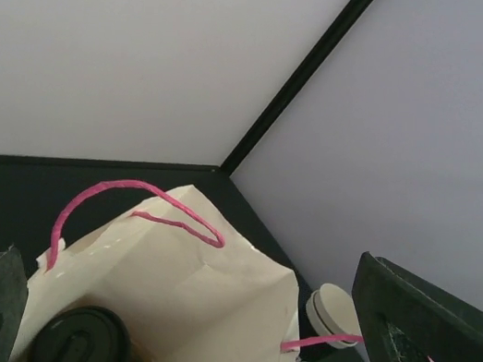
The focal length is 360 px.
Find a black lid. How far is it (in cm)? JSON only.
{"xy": [86, 337], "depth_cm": 31.8}
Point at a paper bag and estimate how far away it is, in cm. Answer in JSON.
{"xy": [200, 305], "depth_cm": 33.1}
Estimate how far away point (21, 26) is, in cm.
48.0
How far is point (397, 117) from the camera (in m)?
0.72
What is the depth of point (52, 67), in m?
0.54
